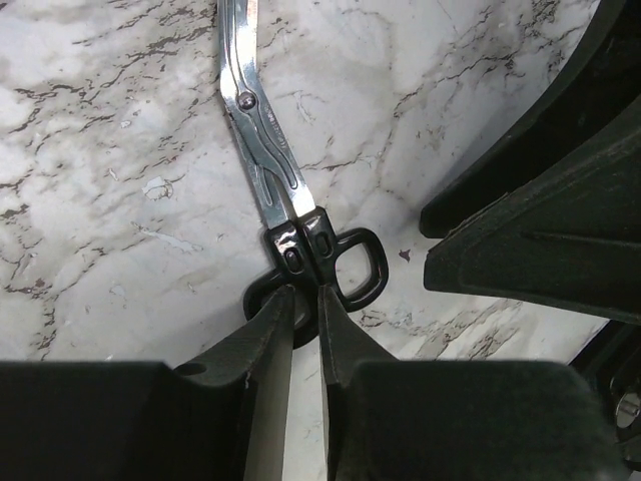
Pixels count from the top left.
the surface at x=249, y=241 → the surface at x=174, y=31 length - 7.1 cm
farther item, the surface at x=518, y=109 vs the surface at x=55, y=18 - the surface at x=518, y=109
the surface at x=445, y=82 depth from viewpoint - 17.1 cm
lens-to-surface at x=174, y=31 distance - 12.1 cm
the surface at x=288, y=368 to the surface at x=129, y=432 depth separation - 10.5 cm
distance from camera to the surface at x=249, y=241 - 14.3 cm
